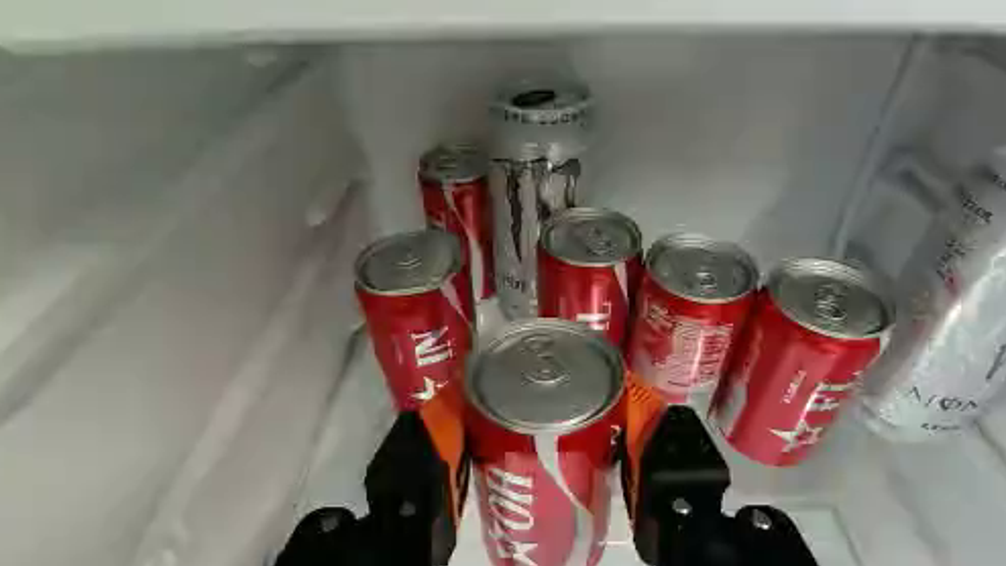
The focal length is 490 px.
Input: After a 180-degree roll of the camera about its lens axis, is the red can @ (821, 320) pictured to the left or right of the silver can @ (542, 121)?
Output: Left
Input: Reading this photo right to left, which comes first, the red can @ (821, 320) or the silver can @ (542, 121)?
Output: The red can
